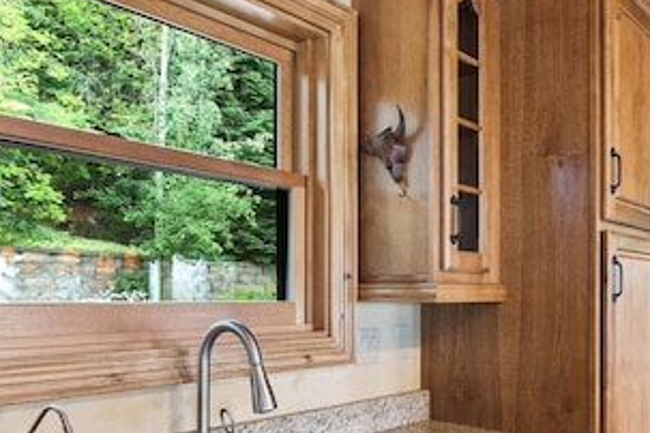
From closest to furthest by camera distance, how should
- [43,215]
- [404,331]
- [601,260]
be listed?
[43,215] < [601,260] < [404,331]

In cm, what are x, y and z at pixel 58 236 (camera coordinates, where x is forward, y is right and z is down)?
(135, -54, 5)

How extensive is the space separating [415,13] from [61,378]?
48.1 inches

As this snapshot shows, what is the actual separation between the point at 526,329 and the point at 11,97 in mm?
1366

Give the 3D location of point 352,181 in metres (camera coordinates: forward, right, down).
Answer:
(1.77, 0.08, -0.09)

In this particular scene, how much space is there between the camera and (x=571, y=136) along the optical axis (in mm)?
1702

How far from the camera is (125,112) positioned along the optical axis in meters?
1.49

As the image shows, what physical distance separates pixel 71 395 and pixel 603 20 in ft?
5.12

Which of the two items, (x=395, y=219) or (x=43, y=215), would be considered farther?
(x=395, y=219)

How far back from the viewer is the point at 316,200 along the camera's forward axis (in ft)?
5.76

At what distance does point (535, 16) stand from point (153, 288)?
1268 millimetres

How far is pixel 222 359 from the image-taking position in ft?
4.77

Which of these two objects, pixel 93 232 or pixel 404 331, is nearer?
pixel 93 232

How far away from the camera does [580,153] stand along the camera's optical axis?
5.50 feet

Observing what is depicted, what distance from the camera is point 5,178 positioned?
1.29 m

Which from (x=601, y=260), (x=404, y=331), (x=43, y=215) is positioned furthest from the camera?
(x=404, y=331)

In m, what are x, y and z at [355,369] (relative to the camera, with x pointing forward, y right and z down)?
(1.80, 0.09, 0.45)

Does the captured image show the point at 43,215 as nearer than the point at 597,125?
Yes

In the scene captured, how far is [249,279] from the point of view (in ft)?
5.51

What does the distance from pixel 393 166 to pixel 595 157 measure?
53cm

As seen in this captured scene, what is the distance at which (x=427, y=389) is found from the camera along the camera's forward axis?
1.97 m

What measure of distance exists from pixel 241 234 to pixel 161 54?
18.4 inches

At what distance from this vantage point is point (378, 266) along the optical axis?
172 cm
